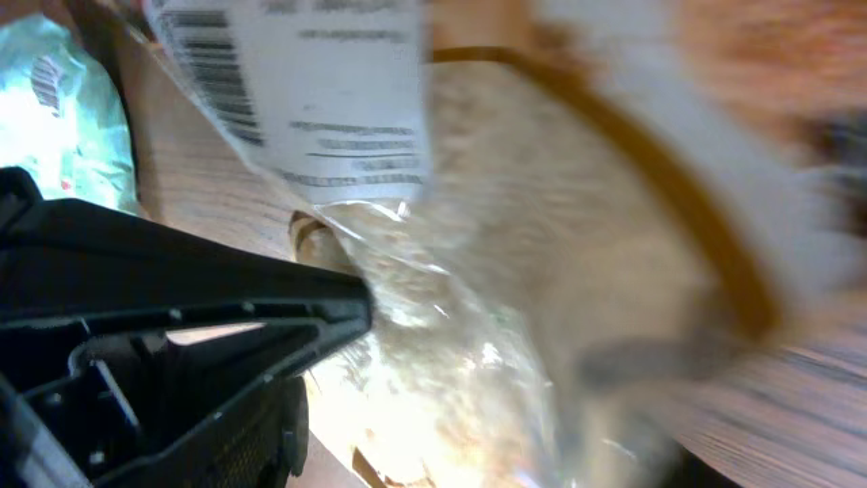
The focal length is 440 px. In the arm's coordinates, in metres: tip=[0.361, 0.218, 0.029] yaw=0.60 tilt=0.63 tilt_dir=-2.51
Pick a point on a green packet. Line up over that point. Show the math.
Green packet: at (64, 130)
Spot straight below the gripper: (485, 346)
Offset right in the image ≈ -0.222 m
Offset up in the image ≈ 0.030 m
Image right, in the arm's axes = (cos(yaw), sin(yaw)) = (cos(0.60), sin(0.60)) = (0.825, 0.565)
Image up, in the arm's axes = (-sin(yaw), cos(yaw)) = (-0.565, 0.825)
Move = offset right × image right + offset up × image up = -0.222 × (0.825, 0.565) + 0.030 × (-0.565, 0.825) = (-0.200, -0.101) m
Target = tip + move = (0.361, 0.218) + (-0.200, -0.101) = (0.161, 0.117) m
Distance to move = √((-0.200)² + (-0.101)²) = 0.224 m
Lined up already (within 0.02 m)? 0.224 ≥ 0.02, so no
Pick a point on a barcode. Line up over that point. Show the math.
Barcode: at (46, 73)
Spot straight below the gripper: (485, 346)
Offset right in the image ≈ -0.218 m
Offset up in the image ≈ 0.056 m
Image right, in the arm's axes = (cos(yaw), sin(yaw)) = (cos(0.60), sin(0.60)) = (0.825, 0.565)
Image up, in the arm's axes = (-sin(yaw), cos(yaw)) = (-0.565, 0.825)
Move = offset right × image right + offset up × image up = -0.218 × (0.825, 0.565) + 0.056 × (-0.565, 0.825) = (-0.211, -0.077) m
Target = tip + move = (0.361, 0.218) + (-0.211, -0.077) = (0.150, 0.141) m
Distance to move = √((-0.211)² + (-0.077)²) = 0.225 m
Lined up already (within 0.02 m)? 0.225 ≥ 0.02, so no
